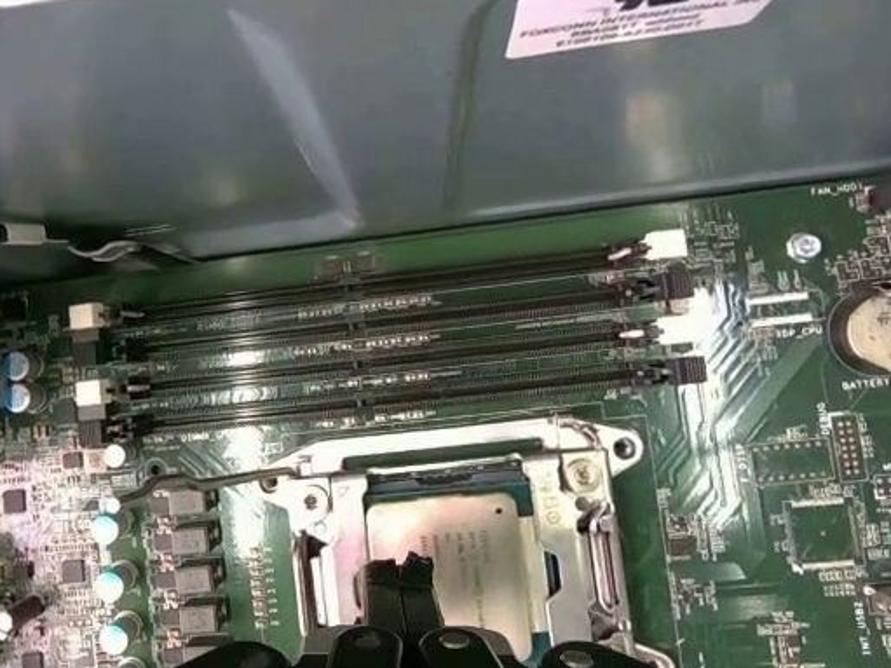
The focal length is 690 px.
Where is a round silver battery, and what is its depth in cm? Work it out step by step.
Position in the image: (874, 330)
Edge pixels: (865, 283), (865, 372)
Size in the image = 372 − 283 = 89 px
Actual size ≈ 2.2 cm
Distance = focal length × actual size / size in the image = 690 × 2.2 / 89 = 17.1 cm
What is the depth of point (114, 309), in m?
0.184
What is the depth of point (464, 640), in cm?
11.3
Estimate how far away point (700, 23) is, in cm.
8.4
